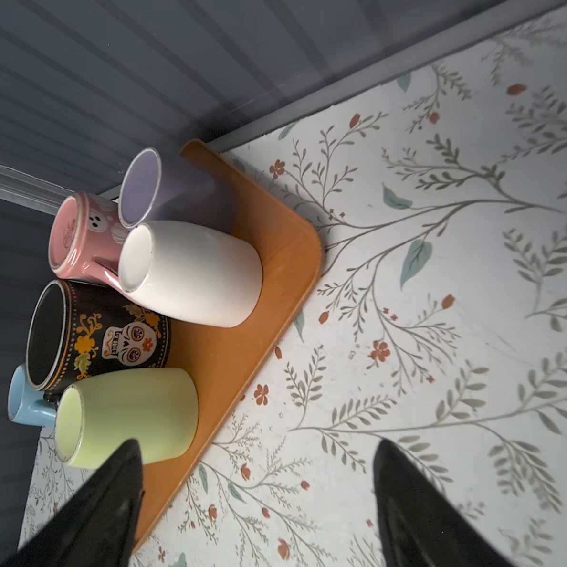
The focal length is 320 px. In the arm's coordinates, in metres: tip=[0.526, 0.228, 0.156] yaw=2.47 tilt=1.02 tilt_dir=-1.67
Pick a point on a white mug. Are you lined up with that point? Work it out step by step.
White mug: pixel (194, 271)
Going straight down, the gripper lands at: (405, 422)
Error right in the picture ≈ -0.118 m
Error up in the picture ≈ 0.098 m
Picture right, in the arm's axes = (cos(yaw), sin(yaw)) = (cos(2.47), sin(2.47)) = (-0.783, 0.622)
Picture up, in the arm's axes = (-sin(yaw), cos(yaw)) = (-0.622, -0.783)
Move = error right * picture right + error up * picture up = -0.118 * (-0.783, 0.622) + 0.098 * (-0.622, -0.783) = (0.031, -0.150) m
New position = tip + move = (0.526, 0.228) + (0.031, -0.150) = (0.557, 0.078) m
Distance to move = sqrt(0.031^2 + (-0.150)^2) = 0.153 m
Lined up (within 0.02 m)? 0.153 >= 0.02, so no
